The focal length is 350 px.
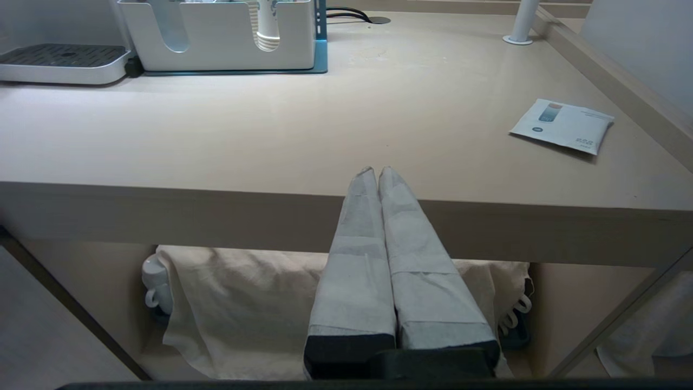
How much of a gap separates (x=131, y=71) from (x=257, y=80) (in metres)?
0.20

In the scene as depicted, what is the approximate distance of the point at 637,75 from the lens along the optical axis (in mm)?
513

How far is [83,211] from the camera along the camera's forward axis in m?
0.39

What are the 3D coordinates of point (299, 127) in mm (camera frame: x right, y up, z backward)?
(-59, 92, -452)

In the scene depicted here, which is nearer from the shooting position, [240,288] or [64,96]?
[64,96]

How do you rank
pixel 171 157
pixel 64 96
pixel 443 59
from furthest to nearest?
pixel 443 59 > pixel 64 96 > pixel 171 157

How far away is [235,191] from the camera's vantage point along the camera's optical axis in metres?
0.36

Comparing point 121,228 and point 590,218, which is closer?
point 590,218

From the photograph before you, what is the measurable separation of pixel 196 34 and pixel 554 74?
57.5 cm

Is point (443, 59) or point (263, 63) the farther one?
point (443, 59)

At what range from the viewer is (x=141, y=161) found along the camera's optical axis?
1.296 feet

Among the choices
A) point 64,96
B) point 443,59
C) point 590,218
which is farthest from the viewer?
point 443,59

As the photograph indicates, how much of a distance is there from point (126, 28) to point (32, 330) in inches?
20.68

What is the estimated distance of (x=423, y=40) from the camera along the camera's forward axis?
70.3 centimetres

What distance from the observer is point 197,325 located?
2.363ft

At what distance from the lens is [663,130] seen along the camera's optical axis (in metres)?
0.42

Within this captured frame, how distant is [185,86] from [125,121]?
0.11m

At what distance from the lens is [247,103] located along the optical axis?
1.628 feet

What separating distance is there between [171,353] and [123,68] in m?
0.56

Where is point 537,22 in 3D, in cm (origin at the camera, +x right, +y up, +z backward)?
(40.8, 37.4, -74.4)

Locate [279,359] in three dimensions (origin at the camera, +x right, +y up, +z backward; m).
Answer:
(-0.136, -0.328, -0.715)

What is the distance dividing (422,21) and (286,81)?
1.372 ft

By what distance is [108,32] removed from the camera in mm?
570
